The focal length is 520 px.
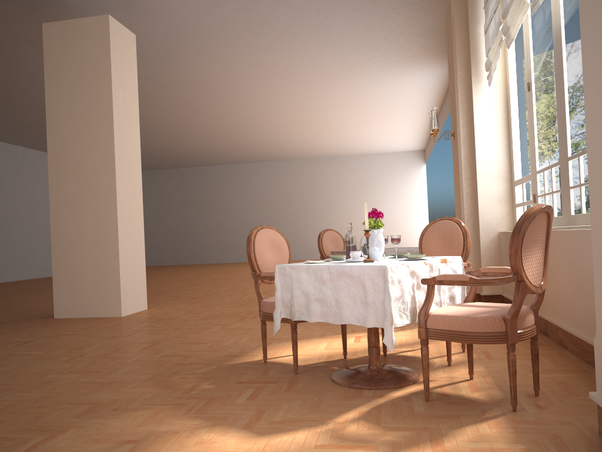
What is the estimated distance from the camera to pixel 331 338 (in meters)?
4.25

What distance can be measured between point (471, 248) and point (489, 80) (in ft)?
5.82

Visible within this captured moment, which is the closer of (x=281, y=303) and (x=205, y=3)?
(x=281, y=303)

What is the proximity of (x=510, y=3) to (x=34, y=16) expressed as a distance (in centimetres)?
610

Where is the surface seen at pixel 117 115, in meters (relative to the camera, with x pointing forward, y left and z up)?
(6.33, 2.23, 1.42)

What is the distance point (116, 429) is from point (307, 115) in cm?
1176

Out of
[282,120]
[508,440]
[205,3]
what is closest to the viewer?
[508,440]

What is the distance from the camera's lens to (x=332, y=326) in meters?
4.81

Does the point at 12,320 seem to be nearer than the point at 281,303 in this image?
No

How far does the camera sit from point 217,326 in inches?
202

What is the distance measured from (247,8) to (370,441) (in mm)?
6442

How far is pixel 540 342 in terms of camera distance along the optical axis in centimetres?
375

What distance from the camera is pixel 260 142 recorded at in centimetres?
1686

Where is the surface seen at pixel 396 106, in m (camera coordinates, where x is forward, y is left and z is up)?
(12.92, -2.37, 3.12)

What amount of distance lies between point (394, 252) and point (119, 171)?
3467 mm

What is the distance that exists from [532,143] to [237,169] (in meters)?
17.3

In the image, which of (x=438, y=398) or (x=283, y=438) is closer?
(x=283, y=438)

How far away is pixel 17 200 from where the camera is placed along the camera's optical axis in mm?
15439

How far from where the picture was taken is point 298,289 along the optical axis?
114 inches

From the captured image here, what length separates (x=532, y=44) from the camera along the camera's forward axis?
4.50m

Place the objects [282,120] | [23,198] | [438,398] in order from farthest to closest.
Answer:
[23,198] → [282,120] → [438,398]

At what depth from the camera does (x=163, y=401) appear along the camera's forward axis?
2756mm

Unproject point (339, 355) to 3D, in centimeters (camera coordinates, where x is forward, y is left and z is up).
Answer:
(364, -27, -86)
